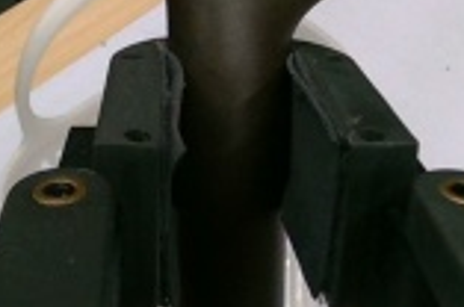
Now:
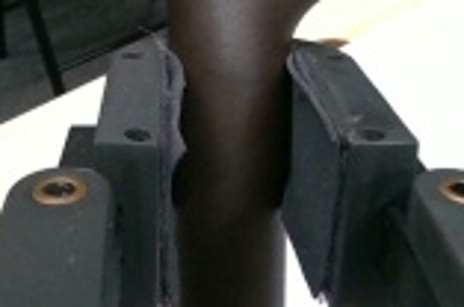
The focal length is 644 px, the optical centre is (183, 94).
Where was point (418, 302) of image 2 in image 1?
on the gripper
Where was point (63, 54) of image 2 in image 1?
out of view
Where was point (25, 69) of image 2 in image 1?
out of view
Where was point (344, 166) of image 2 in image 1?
on the gripper
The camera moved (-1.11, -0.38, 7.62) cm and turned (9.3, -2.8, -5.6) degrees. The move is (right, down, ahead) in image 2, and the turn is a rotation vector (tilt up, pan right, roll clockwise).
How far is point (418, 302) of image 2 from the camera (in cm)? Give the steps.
In image 1: it moves with the camera, so can't triangulate
Estimated depth: about 7.4 cm
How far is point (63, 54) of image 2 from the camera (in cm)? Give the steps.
In image 1: out of view, so can't triangulate
Estimated depth: about 147.2 cm
